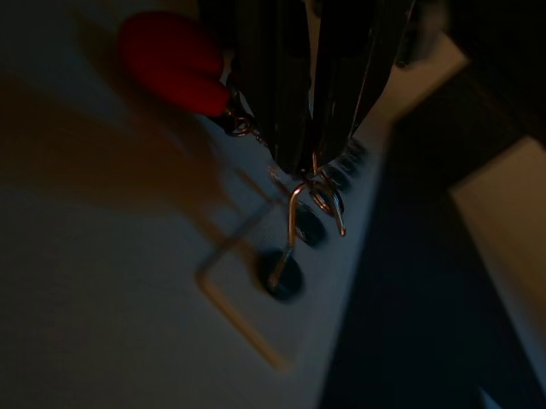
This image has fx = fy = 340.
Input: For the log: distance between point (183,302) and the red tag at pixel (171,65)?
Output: My estimate is 5.9 centimetres.
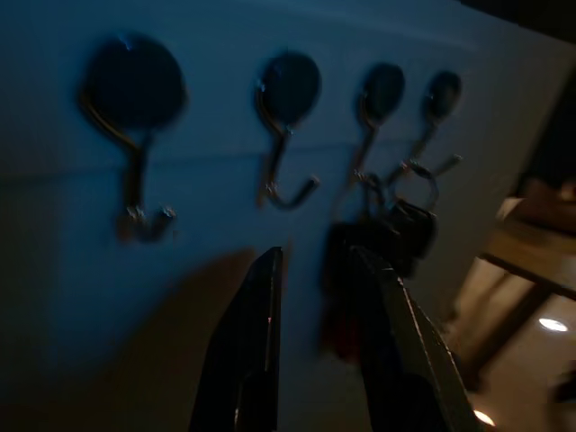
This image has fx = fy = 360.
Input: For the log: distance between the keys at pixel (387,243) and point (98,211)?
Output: My estimate is 10.6 centimetres.
